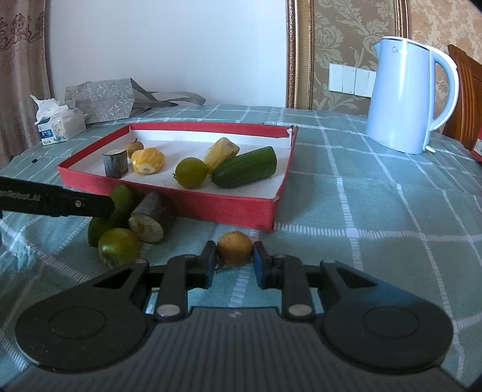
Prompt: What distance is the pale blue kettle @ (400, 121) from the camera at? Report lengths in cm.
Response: Around 33.4cm

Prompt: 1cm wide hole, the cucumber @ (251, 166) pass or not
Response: No

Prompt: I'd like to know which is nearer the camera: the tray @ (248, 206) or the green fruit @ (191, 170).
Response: The tray

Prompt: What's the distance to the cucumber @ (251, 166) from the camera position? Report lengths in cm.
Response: Around 24.4cm

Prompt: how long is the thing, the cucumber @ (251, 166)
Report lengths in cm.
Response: Around 7.6cm

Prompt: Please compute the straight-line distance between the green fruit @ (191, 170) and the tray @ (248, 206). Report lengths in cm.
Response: Around 8.9cm

